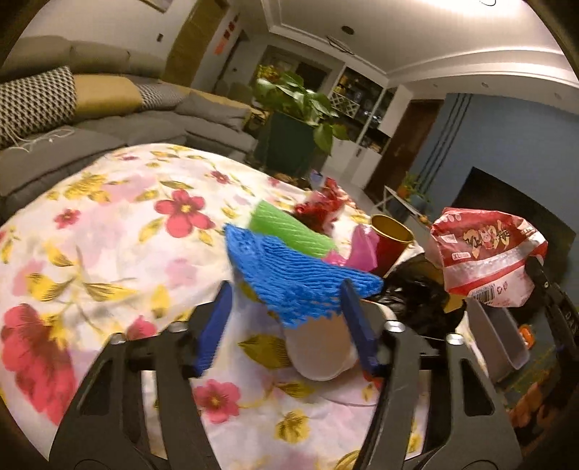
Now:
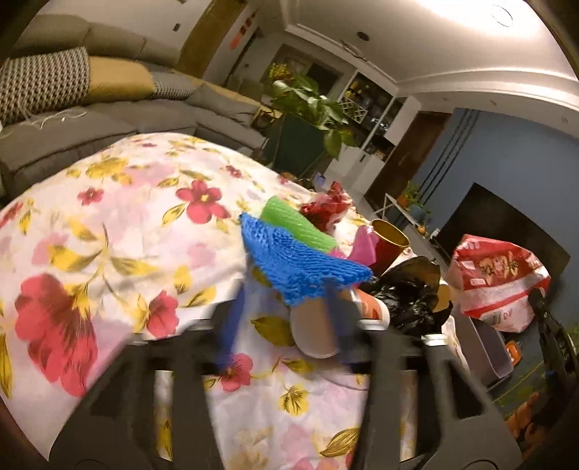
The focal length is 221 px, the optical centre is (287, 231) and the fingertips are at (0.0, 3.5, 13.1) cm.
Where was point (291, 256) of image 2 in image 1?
[284, 267]
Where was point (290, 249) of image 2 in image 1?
[283, 259]
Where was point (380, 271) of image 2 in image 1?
[383, 271]
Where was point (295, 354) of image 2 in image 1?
[292, 377]
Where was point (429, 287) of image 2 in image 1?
[439, 285]
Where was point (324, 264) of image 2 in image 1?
[324, 275]
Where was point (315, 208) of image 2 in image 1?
[309, 208]
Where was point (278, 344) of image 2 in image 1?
[272, 367]
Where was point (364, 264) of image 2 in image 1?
[367, 270]
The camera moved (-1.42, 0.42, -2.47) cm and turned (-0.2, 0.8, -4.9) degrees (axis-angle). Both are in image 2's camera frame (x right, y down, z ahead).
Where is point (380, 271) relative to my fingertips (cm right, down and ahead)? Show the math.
Same point in image 1: (383, 271)
Lens distortion: small
With the camera's turn undone = (383, 271) rotated by (0.2, -0.8, 4.9) degrees = (376, 278)
Parallax in y = 278 − 271 = 7 px, too small to triangulate
Depth by eye ≈ 29.0 cm
Right of the camera ≈ 13.2 cm
Down from the camera ≈ 5.7 cm
From the fingertips = (right, down, depth) − fingertips = (13.2, 5.7, 29.0) − (0.0, 3.5, 13.1) = (13.2, 2.2, 15.9) cm
Between the fingers? no
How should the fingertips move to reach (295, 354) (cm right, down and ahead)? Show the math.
Same point in image 1: (292, 377)
Lens distortion: too large to triangulate
Depth by eye ≈ 16.3 cm
Right of the camera ≈ 0.7 cm
Down from the camera ≈ 10.3 cm
From the fingertips = (right, down, depth) − fingertips = (0.7, 10.3, 16.3) − (0.0, 3.5, 13.1) = (0.7, 6.8, 3.2) cm
Between the fingers? no
